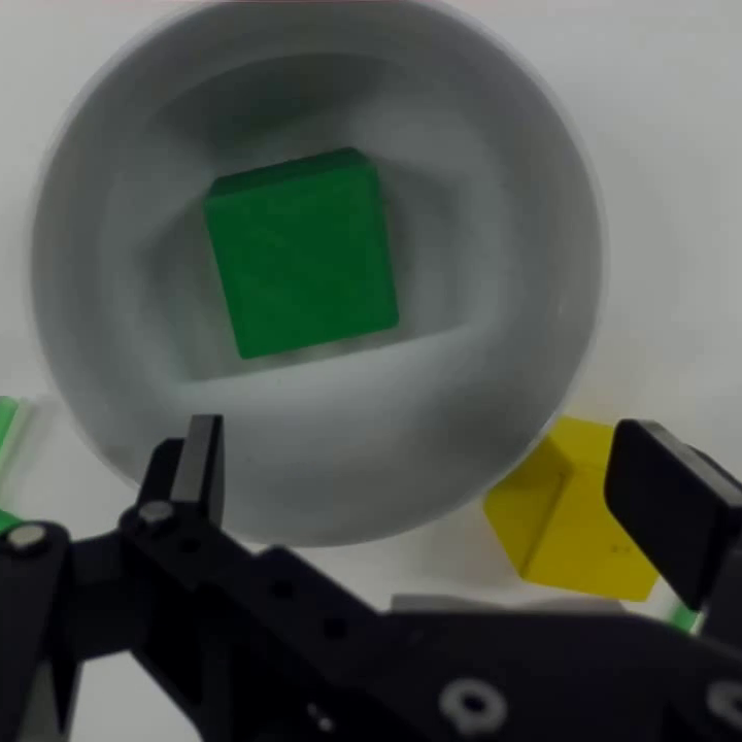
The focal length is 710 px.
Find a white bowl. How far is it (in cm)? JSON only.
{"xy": [381, 420], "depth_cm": 27.6}
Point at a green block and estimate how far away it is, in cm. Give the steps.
Location: (295, 212)
Edges: (219, 272), (385, 234)
Apparent size = √((385 - 219)² + (272 - 234)²) = 170 px
Actual size ≈ 5.0 cm
Depth = focal length × actual size / apparent size = 710 × 5.0 / 170 = 20.9 cm
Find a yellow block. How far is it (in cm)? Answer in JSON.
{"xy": [569, 547], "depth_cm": 25.4}
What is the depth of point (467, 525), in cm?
31.0
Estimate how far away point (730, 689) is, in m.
0.072
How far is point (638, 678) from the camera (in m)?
0.080
